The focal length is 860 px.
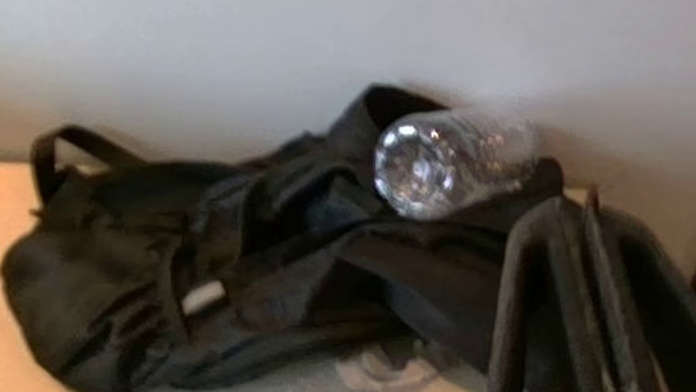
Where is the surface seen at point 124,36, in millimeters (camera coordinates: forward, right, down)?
(774, -186, -133)

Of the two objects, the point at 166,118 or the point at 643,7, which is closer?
the point at 643,7

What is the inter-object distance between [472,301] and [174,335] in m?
0.233

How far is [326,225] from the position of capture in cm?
71.5

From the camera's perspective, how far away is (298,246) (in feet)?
2.351

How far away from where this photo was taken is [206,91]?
32.00 inches

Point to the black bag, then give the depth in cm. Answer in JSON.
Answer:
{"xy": [227, 268], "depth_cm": 71.2}

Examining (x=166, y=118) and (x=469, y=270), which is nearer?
(x=469, y=270)

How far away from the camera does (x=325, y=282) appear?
638 millimetres

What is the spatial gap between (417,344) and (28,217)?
0.405 m

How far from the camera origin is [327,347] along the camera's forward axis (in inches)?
25.64

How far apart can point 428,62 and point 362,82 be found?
0.212 ft

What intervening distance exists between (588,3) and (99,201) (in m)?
0.452

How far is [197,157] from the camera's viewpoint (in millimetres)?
892

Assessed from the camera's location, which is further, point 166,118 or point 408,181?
point 166,118

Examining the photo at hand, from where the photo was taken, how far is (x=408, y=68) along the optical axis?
767 mm

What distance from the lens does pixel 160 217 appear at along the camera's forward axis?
2.553 feet

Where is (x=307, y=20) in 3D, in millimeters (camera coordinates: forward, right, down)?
(738, -30, -143)
